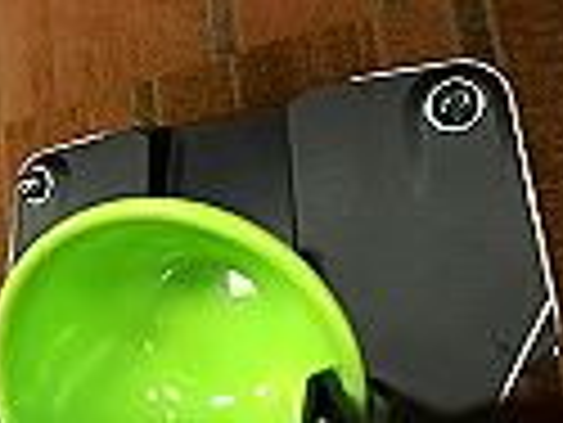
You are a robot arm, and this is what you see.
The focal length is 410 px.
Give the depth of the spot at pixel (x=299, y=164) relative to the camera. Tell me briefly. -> The distance from the camera to the spot at pixel (x=299, y=164) is 470mm.
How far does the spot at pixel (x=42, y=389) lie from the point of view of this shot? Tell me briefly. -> The depth of the spot at pixel (x=42, y=389) is 139mm.
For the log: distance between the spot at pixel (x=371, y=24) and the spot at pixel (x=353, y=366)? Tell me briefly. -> The spot at pixel (x=371, y=24) and the spot at pixel (x=353, y=366) sit about 706mm from each other.
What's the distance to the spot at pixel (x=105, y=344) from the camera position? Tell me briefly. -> The depth of the spot at pixel (x=105, y=344) is 151mm.
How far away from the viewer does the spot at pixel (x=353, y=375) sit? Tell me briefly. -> The z-distance from the camera to the spot at pixel (x=353, y=375) is 119mm.
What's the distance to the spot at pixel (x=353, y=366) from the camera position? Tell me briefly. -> Relative to the camera, the spot at pixel (x=353, y=366) sits at a depth of 120mm.
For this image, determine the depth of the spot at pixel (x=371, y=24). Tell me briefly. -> Relative to the camera, the spot at pixel (x=371, y=24) sits at a depth of 705mm.
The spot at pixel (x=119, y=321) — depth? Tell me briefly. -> The range from the camera to the spot at pixel (x=119, y=321) is 154mm.
